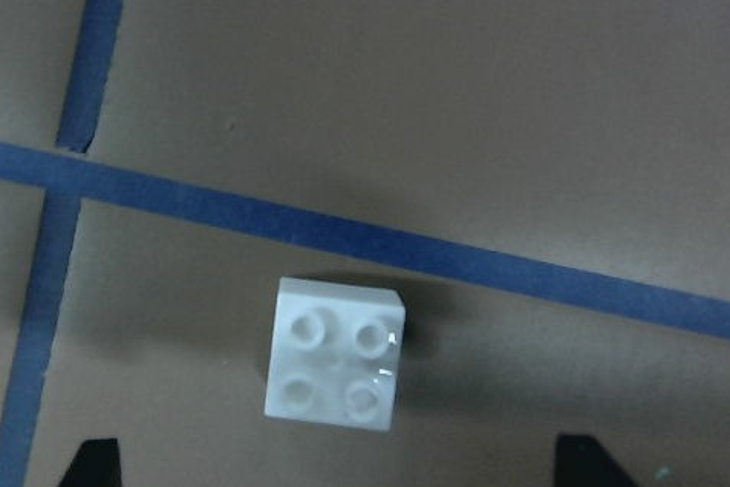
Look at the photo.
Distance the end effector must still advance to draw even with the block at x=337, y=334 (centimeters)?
around 1.7 centimeters
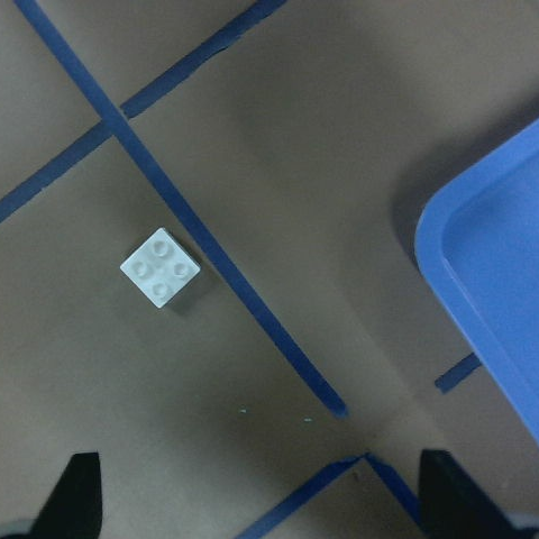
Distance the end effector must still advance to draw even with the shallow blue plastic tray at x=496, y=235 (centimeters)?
around 15.4 centimeters
